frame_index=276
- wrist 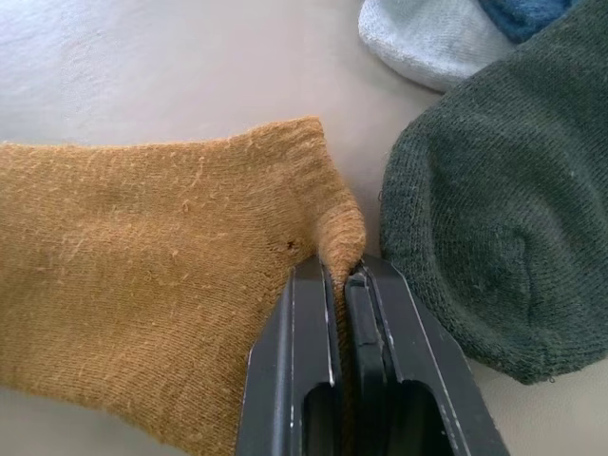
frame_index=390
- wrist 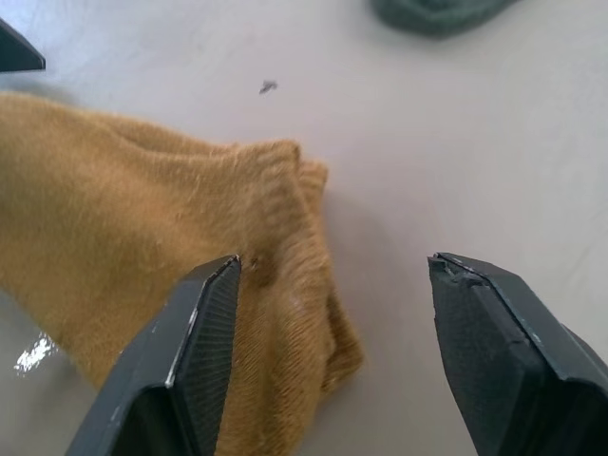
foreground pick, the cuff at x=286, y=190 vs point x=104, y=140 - the cuff at x=286, y=190
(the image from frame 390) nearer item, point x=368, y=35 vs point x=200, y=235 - point x=200, y=235
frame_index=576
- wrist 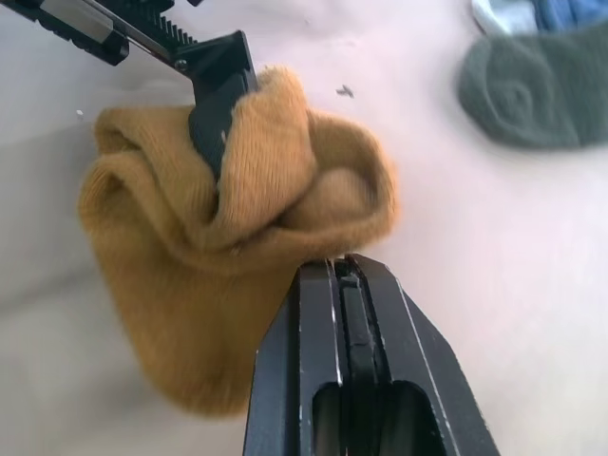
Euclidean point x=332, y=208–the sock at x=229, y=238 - 2.7cm
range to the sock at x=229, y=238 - 9.2cm
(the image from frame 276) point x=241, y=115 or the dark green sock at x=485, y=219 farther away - point x=241, y=115
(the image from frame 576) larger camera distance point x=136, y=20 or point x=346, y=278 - point x=136, y=20
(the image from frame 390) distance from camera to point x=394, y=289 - 11.1cm
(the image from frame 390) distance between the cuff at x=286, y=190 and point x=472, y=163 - 6.9cm
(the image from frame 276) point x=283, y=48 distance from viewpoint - 14.6cm
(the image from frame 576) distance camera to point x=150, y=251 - 10.2cm
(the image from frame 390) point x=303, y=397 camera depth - 9.3cm
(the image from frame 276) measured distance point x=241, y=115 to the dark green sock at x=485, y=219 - 8.6cm
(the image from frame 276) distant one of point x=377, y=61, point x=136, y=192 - point x=377, y=61
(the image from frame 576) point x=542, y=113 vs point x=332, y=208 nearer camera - point x=332, y=208
